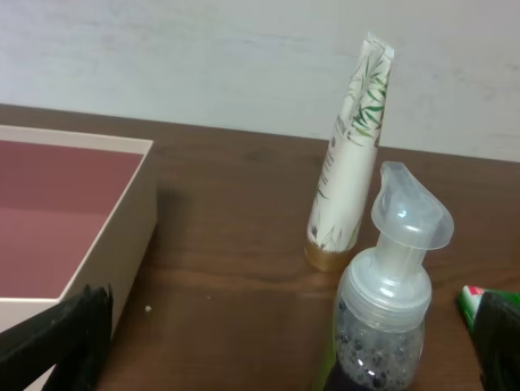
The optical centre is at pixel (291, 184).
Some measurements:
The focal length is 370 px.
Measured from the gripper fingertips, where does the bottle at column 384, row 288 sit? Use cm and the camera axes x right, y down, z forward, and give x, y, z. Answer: (4.2, 1.2, 7.1)
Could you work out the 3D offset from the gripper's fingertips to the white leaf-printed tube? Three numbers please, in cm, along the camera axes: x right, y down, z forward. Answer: (4.4, -3.7, 20.8)
